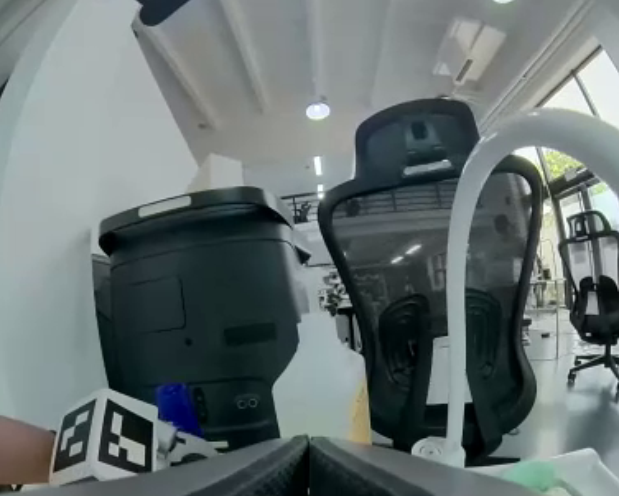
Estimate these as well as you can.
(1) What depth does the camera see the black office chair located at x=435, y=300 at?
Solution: 54.8 cm
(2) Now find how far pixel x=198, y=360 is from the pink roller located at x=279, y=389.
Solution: I can't find the pink roller in this picture.
